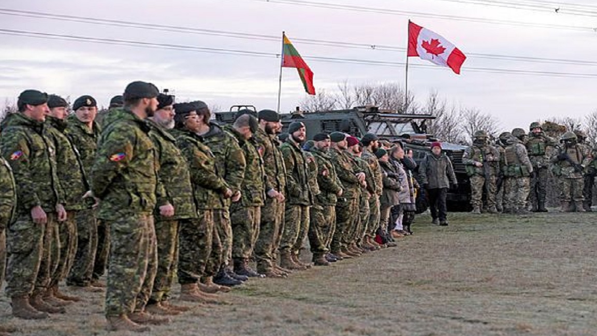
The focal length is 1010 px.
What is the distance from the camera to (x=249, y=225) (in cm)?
1065

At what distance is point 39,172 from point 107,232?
2176 millimetres

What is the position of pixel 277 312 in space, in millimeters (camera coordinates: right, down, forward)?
(-173, 1184, 8286)

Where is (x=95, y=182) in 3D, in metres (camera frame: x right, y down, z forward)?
(-1.46, 0.10, 7.29)

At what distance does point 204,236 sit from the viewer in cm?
903

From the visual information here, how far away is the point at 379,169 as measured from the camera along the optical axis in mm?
15248

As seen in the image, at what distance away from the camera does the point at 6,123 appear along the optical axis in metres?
8.57

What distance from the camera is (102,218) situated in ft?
24.2

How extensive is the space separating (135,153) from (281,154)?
15.0 feet

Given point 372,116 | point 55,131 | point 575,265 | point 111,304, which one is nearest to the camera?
point 111,304

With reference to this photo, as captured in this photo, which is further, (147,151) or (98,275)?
(98,275)

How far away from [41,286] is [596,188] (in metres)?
18.4

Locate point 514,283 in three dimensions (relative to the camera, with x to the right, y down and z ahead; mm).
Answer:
(2202, 1175, 10328)

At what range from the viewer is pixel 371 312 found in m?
8.26

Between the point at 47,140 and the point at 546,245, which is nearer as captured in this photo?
the point at 47,140

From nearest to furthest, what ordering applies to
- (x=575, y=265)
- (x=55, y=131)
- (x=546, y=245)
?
(x=55, y=131)
(x=575, y=265)
(x=546, y=245)

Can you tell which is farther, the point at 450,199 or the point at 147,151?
the point at 450,199

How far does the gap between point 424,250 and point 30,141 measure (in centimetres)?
747

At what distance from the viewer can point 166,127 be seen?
8.33 metres

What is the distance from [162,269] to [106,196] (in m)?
1.02

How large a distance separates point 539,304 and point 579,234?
8.55 metres

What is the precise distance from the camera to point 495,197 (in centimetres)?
2266

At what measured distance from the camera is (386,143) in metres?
18.6
